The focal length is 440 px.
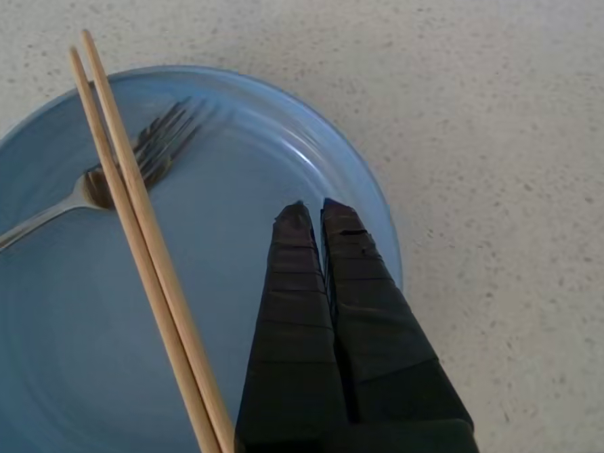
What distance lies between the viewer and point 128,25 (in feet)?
0.80

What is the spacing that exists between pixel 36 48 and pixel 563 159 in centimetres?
29.7

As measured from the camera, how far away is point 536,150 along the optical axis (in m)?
0.25

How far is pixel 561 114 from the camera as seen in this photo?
256 millimetres

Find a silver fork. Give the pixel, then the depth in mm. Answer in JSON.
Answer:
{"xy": [20, 230], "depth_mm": 185}

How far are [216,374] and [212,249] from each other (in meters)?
0.06

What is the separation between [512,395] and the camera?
211 mm

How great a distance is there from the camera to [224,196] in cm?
22.0

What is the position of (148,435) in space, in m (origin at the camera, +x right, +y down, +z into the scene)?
(-0.066, 0.089, 0.180)

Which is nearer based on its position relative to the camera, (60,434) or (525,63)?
(60,434)

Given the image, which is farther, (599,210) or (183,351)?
(599,210)

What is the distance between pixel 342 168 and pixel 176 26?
0.429ft

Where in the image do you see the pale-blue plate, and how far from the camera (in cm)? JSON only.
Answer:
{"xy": [51, 340], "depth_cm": 19.3}

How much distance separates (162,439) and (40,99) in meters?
0.18

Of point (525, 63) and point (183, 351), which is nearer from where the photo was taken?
point (183, 351)

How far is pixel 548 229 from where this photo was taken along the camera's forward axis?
236mm

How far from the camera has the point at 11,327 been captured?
0.19 metres

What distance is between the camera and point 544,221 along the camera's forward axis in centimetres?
23.7

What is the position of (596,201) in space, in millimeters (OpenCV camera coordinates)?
(159, -13, 243)
